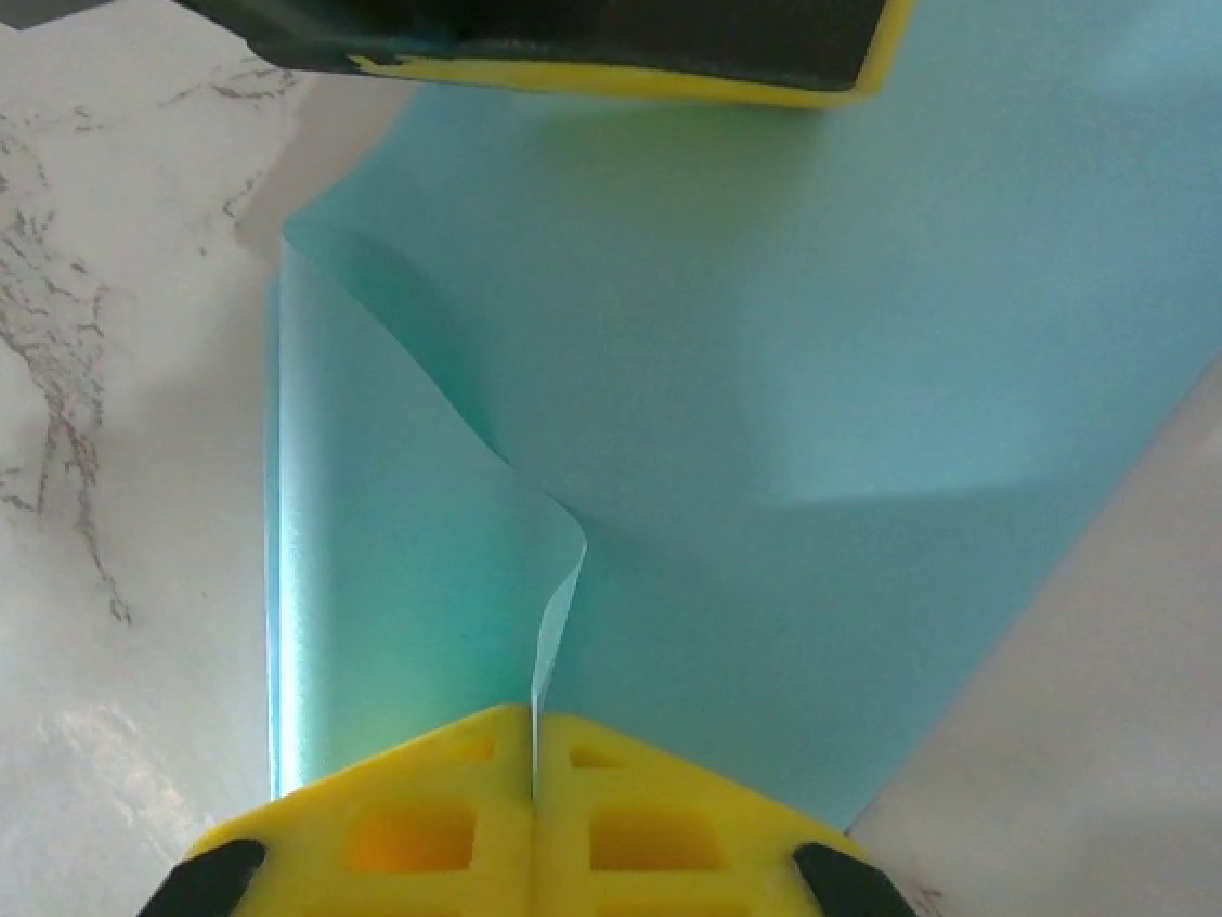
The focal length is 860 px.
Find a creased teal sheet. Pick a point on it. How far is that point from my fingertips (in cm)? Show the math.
Where the fingertips would meet: at (533, 757), depth: about 9.3 cm
Creased teal sheet: at (828, 367), depth: about 10.1 cm
Forward = object depth - fingertip depth = 10.1 - 9.3 = 0.8 cm
Right of the fingertips: about 3.5 cm
Down from the fingertips: about -4.3 cm
Straight-line distance = sqrt(forward^2 + right^2 + down^2) = sqrt(0.8^2 + 3.5^2 + (-4.3)^2) = 5.6 cm
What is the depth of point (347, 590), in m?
0.104
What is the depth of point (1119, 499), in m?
0.093
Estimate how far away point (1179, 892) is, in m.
0.084
